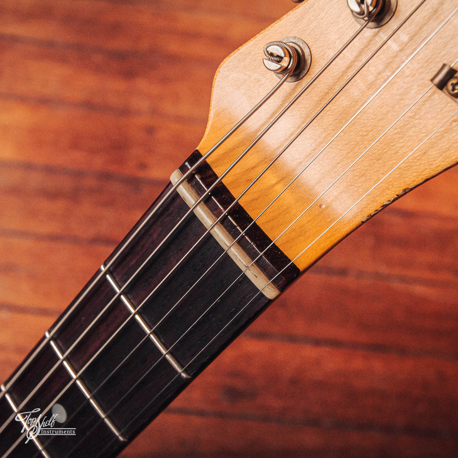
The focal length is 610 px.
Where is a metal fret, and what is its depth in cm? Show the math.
Pixel: (146, 327)
Edge pixels: (100, 266), (186, 379)
Size in the image = sqrt((186 - 100)^2 + (379 - 266)^2) = 142 px
Real size: about 4.2 cm
Depth = focal length * real size / size in the image = 610 * 4.2 / 142 = 18.0 cm
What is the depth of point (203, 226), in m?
0.17
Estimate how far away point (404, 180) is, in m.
0.15
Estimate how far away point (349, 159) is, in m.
0.15
